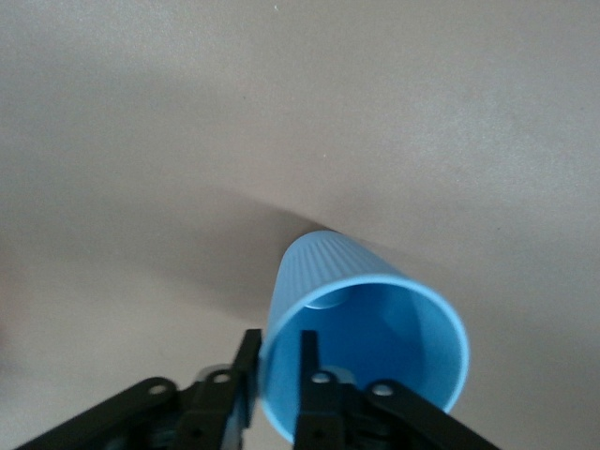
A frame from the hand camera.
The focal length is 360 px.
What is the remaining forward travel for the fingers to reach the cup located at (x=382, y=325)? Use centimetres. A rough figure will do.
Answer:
approximately 4 centimetres
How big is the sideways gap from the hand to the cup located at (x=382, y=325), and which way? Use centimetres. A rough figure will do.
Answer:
right 5 centimetres
